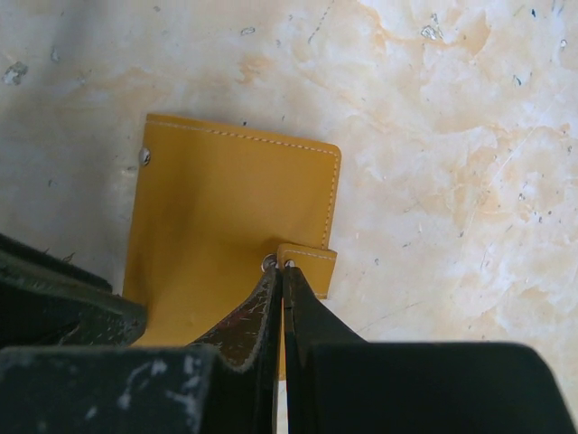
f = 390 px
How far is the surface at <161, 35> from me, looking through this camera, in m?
About 0.150 meters.
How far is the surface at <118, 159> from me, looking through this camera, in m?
About 0.152 meters.
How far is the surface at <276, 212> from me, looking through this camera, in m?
About 0.158 meters.
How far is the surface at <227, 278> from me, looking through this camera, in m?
About 0.156 meters.
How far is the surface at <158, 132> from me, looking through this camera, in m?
About 0.149 meters.
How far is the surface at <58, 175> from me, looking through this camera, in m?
About 0.146 meters.
